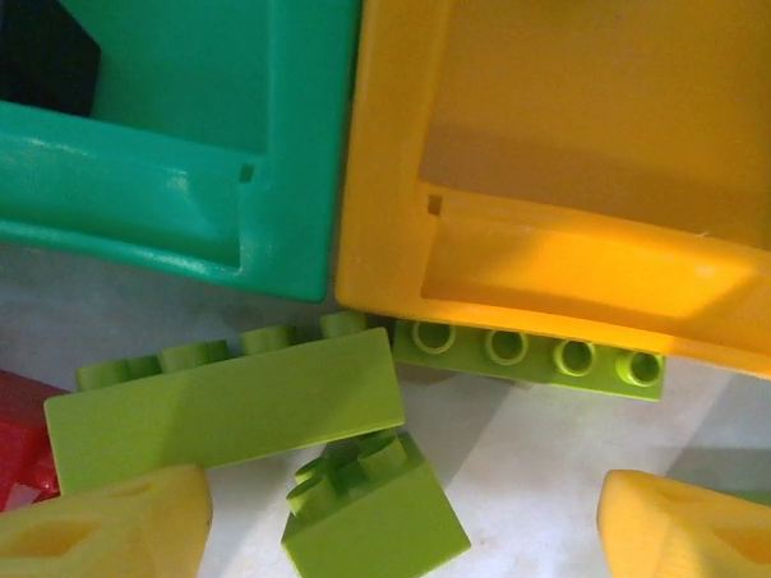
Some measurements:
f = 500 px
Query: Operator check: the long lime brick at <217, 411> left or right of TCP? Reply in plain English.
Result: Measured against the claw, the long lime brick at <217, 411> lies left.
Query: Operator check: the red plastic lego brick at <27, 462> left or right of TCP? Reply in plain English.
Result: Measured against the claw, the red plastic lego brick at <27, 462> lies left.
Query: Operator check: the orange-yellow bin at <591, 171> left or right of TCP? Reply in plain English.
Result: Measured against the claw, the orange-yellow bin at <591, 171> lies right.
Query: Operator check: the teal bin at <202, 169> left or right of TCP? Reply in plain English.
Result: Measured against the claw, the teal bin at <202, 169> lies left.
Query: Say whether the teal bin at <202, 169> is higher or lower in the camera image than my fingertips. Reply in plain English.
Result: The teal bin at <202, 169> is higher in the camera image.
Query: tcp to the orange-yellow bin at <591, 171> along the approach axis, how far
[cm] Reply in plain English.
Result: In the gripper's forward direction, the gap from the tips to the orange-yellow bin at <591, 171> measures 6.5 centimetres.
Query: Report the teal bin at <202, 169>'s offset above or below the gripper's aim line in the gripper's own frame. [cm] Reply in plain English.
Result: For the arm to point straight at the teal bin at <202, 169>, its up/down shift in the end effector's frame is 5.7 centimetres up.
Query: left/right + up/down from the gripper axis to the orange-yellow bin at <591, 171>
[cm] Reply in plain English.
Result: To center the orange-yellow bin at <591, 171> on the tool axis, the gripper moves 4.9 centimetres right and 4.7 centimetres up.
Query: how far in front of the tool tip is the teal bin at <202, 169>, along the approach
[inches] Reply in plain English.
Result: Along the gripper's pointing direction, the teal bin at <202, 169> lies ahead of the fingertips by 0.5 inches.
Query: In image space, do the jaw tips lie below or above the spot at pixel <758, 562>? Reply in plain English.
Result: In the picture, the jaw tips are above the spot at pixel <758, 562>.
